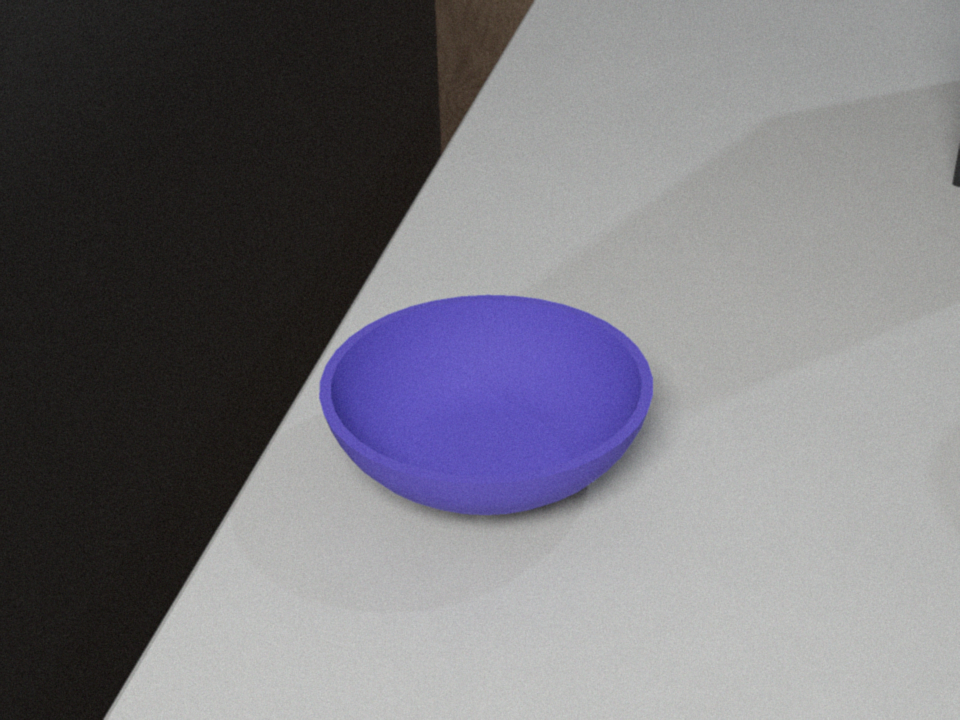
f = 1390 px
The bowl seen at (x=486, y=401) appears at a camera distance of 38.7 cm.
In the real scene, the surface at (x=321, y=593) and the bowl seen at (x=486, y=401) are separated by 8.3 cm, point to point.
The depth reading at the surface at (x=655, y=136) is 54.2 cm.
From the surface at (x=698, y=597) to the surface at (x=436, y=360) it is 10.6 cm.
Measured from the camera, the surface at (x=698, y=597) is 32.5 cm away.
